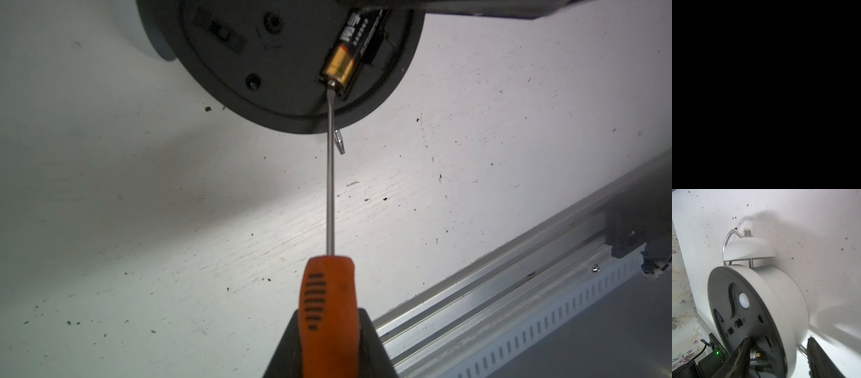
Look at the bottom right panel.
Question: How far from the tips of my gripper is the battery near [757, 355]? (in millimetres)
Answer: 19

